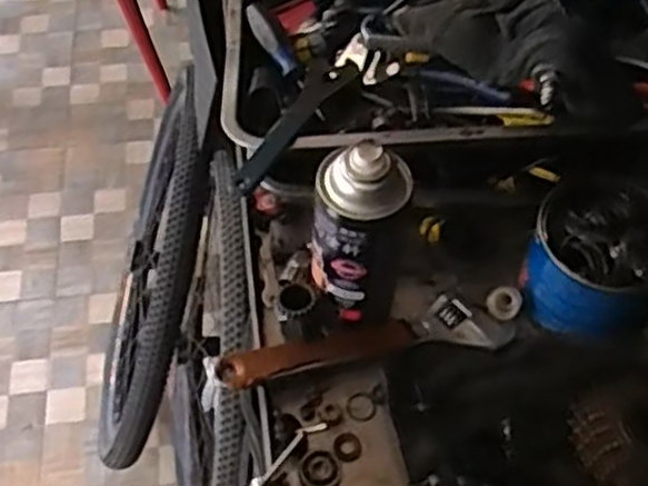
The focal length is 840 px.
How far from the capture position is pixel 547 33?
2.086ft

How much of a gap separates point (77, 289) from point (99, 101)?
1.793ft

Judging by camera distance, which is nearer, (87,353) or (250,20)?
(250,20)

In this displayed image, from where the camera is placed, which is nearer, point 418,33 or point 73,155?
point 418,33

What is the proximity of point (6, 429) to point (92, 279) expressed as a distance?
34.3 centimetres

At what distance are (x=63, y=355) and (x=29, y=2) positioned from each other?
1.08 metres

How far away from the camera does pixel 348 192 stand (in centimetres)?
54.3

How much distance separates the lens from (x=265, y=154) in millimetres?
622

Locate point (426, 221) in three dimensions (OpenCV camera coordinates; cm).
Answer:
(8.6, -1.8, 71.0)

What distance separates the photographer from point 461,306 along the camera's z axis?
2.213ft

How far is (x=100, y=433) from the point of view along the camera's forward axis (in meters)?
1.51

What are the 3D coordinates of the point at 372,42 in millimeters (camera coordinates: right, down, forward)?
(41, -169, 700)

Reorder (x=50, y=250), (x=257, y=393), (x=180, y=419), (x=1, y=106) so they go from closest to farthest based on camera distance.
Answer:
(x=257, y=393) → (x=180, y=419) → (x=50, y=250) → (x=1, y=106)

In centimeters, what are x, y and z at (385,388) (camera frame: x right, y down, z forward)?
(4.6, 11.0, 64.3)

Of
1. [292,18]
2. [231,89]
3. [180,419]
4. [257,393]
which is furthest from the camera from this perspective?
[180,419]

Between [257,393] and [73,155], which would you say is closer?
[257,393]

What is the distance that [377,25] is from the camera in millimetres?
698

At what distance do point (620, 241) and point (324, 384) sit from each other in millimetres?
242

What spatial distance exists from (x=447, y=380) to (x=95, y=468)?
1.01 m

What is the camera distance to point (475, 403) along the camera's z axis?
24.87 inches

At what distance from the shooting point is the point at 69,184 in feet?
5.99

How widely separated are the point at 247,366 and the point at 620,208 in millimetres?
297

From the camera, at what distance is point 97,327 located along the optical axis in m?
1.64
